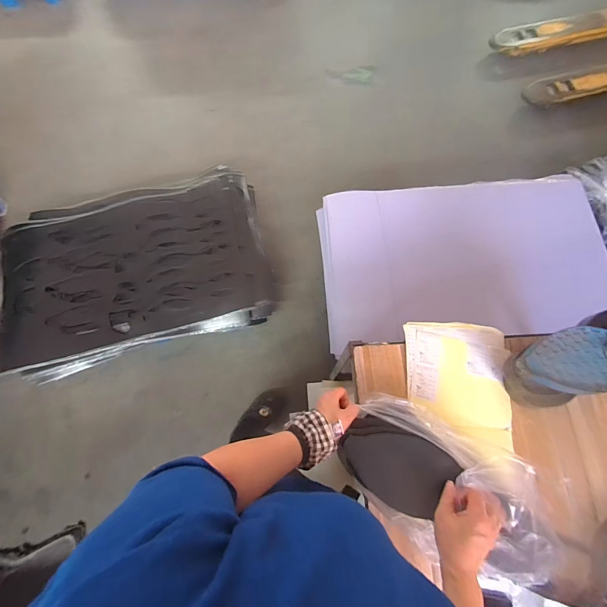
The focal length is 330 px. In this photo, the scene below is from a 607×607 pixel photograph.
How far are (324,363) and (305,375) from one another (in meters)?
0.10

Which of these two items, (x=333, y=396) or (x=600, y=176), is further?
(x=600, y=176)

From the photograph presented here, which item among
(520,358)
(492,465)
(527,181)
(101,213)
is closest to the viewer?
(492,465)

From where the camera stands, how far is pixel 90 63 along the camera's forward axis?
1.98 meters

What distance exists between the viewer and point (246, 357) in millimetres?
1424

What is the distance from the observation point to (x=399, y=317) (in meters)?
1.06

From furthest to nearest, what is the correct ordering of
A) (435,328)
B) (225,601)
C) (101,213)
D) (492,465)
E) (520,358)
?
(101,213) → (435,328) → (520,358) → (492,465) → (225,601)

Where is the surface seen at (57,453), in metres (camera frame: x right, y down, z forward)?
(-0.966, 0.587, 1.305)

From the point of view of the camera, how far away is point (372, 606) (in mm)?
234

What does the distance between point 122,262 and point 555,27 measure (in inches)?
104.86

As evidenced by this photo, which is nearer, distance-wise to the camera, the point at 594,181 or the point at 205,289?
the point at 205,289

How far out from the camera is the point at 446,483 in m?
0.52

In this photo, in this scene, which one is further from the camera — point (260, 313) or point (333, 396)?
point (260, 313)

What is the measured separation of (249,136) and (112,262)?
0.94 meters

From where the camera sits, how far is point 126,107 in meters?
1.77

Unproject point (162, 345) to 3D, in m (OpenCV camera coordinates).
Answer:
(-0.575, 0.172, 1.356)

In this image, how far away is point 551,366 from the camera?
0.60 meters

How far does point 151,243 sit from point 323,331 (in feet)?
2.57

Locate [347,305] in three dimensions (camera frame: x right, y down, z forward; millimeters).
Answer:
(146, 5, 1112)

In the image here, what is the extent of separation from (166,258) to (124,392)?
1.893 feet

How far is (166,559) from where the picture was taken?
0.573ft

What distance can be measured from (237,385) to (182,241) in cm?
63.9

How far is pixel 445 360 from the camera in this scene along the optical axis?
0.70 metres
